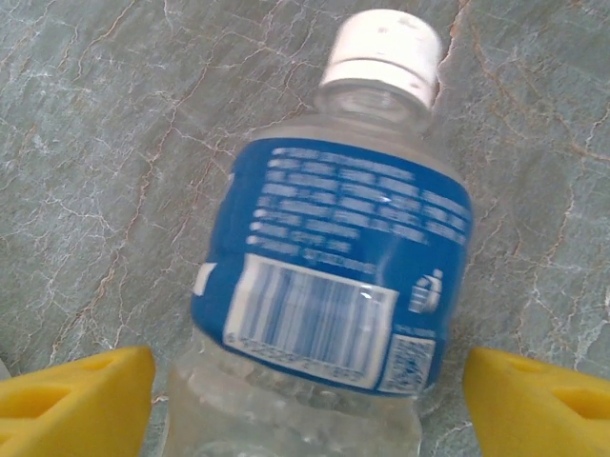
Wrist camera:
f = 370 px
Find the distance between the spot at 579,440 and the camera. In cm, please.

Estimated at 5.6 cm.

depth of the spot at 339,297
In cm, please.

6.9 cm.

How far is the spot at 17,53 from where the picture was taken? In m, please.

I'd estimate 0.168 m.

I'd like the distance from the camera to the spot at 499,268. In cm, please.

I'd say 12.3 cm.

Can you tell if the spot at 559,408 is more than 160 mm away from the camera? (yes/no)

No.

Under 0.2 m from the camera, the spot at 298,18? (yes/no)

Yes.

